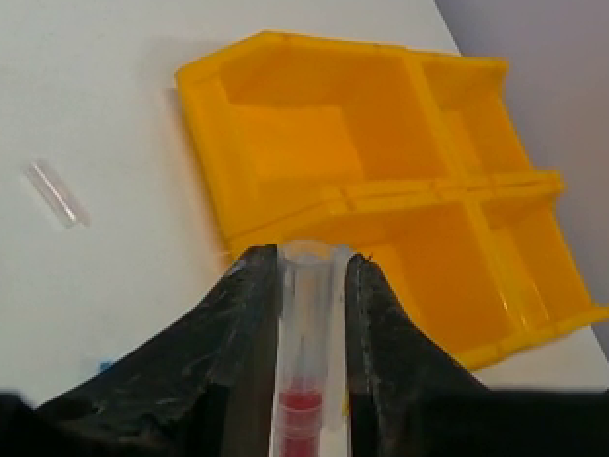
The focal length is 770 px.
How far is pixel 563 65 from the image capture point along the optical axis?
754 mm

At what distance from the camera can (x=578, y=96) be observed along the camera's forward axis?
0.748 meters

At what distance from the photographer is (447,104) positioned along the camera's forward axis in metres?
0.695

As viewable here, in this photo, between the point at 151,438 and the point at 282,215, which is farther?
the point at 282,215

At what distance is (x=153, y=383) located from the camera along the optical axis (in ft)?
0.281

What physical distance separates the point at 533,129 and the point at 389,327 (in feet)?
2.399

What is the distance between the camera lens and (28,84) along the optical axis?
45.8 cm

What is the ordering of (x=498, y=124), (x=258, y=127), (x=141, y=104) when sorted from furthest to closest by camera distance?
(x=498, y=124) → (x=258, y=127) → (x=141, y=104)

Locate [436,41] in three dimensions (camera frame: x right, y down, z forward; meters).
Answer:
(0.134, -0.189, 0.764)

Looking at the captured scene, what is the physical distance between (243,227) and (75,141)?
0.112 metres

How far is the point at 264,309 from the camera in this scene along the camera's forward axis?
0.116 metres

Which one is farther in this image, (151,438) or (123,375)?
(123,375)

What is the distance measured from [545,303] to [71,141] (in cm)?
43.7

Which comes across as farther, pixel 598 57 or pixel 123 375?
pixel 598 57

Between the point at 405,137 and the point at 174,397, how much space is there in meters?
0.510

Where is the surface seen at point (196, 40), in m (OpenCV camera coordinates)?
(-0.079, -0.138, 0.558)

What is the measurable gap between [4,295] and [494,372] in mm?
382

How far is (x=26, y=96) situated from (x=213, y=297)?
0.377 metres

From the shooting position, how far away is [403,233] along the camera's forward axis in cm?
57.6

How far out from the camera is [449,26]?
83.7cm

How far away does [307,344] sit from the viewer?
0.152m

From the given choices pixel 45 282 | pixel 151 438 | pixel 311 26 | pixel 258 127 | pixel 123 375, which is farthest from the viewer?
pixel 311 26

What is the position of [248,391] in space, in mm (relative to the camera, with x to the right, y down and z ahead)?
(-7, 21, 100)
